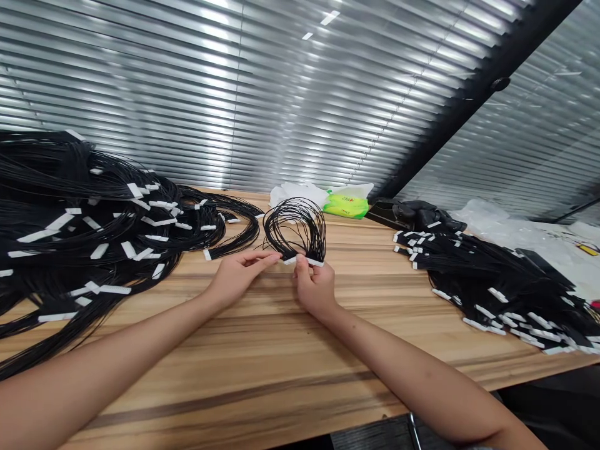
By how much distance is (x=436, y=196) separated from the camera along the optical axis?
3.185 feet

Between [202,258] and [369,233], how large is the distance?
44.2cm

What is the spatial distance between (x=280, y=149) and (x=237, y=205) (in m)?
0.234

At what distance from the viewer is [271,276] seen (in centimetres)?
35.4

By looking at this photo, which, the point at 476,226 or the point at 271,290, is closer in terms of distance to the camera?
the point at 271,290

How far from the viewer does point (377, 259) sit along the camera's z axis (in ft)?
1.595

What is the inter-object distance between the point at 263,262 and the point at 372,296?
0.243 m

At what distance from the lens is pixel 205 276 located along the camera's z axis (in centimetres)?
32.1

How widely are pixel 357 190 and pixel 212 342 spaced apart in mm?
542

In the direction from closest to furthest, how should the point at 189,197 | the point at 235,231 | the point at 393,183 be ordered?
the point at 235,231
the point at 189,197
the point at 393,183

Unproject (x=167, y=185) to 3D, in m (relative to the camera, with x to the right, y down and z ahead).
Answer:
(-0.272, -0.107, 0.381)

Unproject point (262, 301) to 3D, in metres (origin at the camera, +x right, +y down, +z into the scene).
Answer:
(-0.061, 0.160, 0.310)

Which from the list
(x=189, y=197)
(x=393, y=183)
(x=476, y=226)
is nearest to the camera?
(x=189, y=197)

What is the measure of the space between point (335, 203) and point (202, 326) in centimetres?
47.9

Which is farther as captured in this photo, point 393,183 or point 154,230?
point 393,183

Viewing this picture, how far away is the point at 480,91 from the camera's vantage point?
474 mm

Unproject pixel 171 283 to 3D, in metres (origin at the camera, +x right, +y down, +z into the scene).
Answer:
(-0.202, 0.120, 0.295)

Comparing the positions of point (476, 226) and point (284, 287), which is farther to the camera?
point (476, 226)

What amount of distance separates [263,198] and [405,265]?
420mm

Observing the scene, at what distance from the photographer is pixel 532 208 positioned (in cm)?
126.8

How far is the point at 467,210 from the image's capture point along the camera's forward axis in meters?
0.811

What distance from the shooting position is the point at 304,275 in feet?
0.933

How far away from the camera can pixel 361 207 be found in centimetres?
59.0
